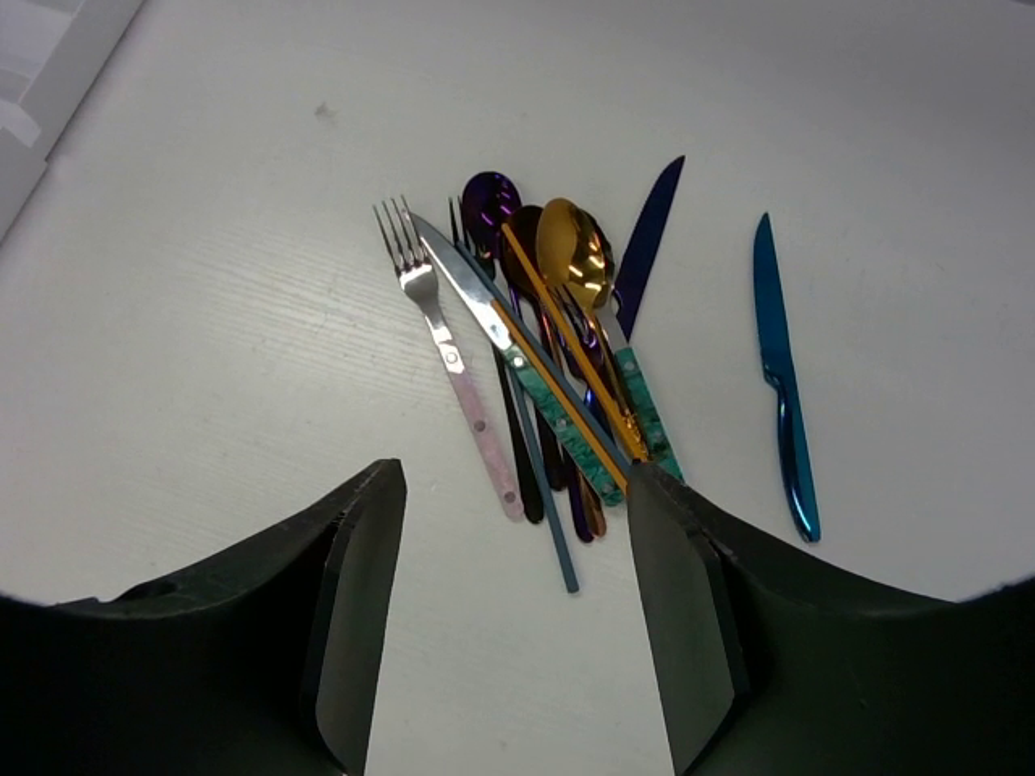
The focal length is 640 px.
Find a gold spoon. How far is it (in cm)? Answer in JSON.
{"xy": [576, 259], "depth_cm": 38.9}
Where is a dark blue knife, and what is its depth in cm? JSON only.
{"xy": [650, 243], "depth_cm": 41.8}
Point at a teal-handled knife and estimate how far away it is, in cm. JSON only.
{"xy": [542, 388], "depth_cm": 38.3}
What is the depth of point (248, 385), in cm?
39.4
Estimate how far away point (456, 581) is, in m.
0.36
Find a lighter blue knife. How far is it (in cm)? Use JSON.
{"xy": [780, 372], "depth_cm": 39.4}
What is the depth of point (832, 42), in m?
0.46
